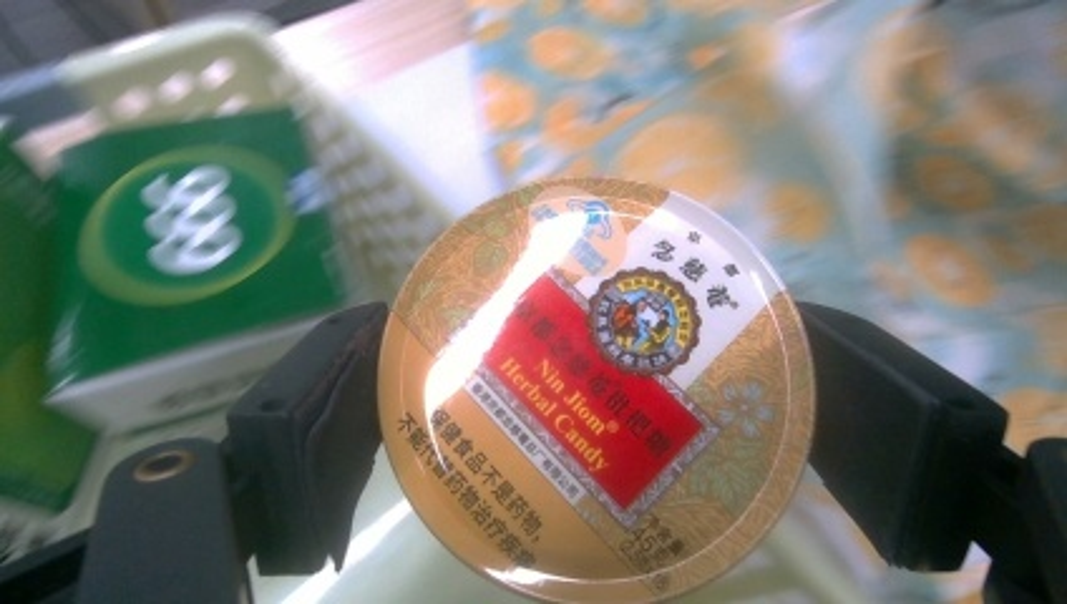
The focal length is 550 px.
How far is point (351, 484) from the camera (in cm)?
7.6
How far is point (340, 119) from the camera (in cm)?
18.7
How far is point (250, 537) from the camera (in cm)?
6.3
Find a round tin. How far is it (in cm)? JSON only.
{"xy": [597, 396], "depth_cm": 7.5}
